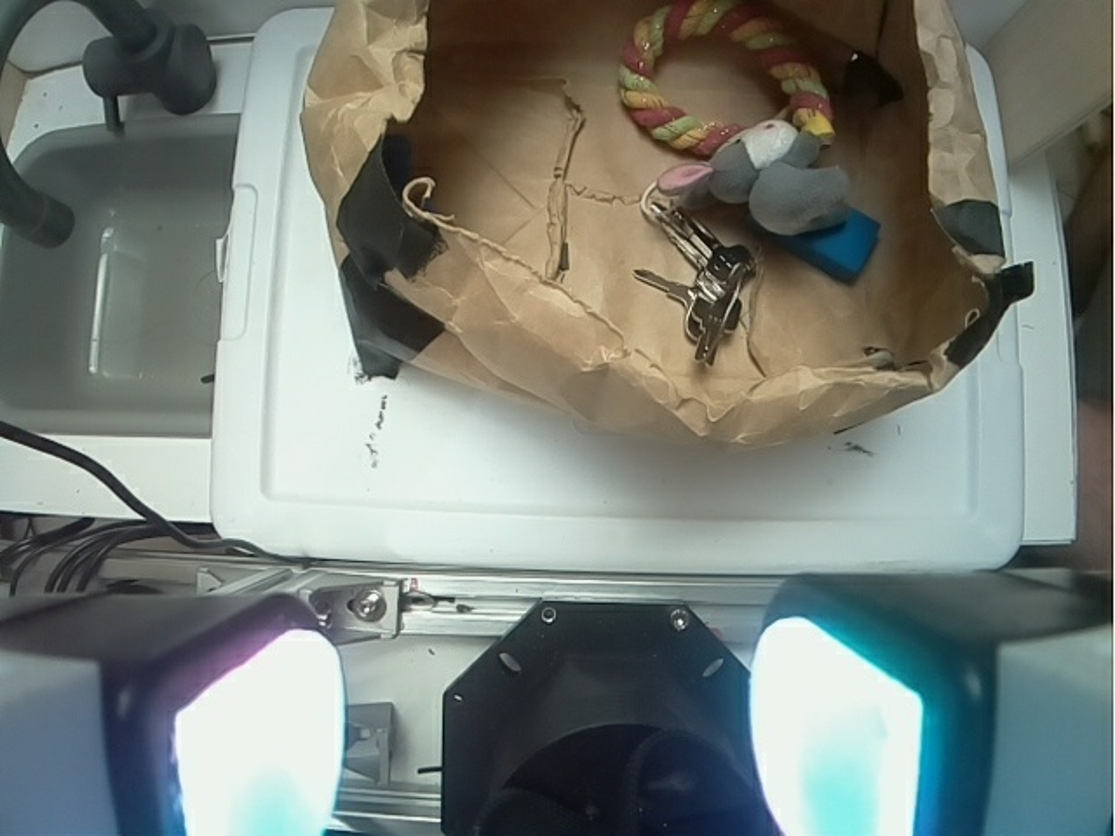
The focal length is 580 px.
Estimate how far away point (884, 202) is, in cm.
27.9
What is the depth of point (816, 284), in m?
0.289
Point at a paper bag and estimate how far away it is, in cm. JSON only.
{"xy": [481, 166], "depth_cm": 29.4}
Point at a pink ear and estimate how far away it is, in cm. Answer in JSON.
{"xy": [683, 178], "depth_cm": 25.9}
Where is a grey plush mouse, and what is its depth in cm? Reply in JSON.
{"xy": [760, 169], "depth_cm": 24.7}
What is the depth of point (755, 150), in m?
0.245
